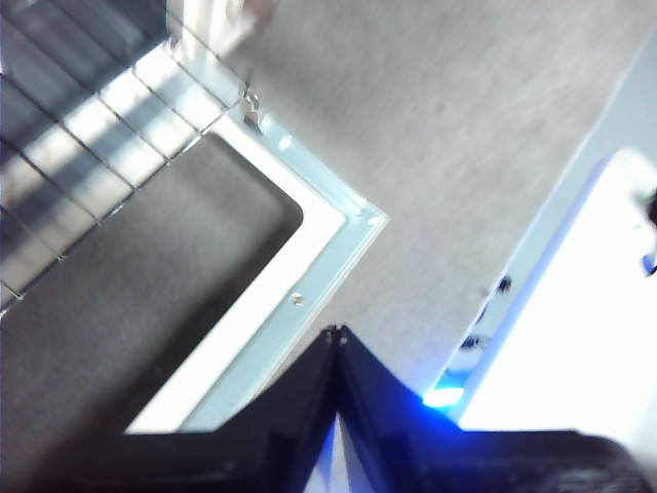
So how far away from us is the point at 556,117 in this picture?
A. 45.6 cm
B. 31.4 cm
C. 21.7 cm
A. 45.6 cm
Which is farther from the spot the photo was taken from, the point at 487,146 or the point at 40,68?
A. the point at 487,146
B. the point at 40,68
A. the point at 487,146
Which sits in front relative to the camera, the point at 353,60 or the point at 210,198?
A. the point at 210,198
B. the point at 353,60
A. the point at 210,198
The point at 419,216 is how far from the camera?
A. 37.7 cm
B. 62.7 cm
A. 37.7 cm
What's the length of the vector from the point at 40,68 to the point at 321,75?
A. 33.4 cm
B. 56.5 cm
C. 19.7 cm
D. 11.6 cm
C. 19.7 cm
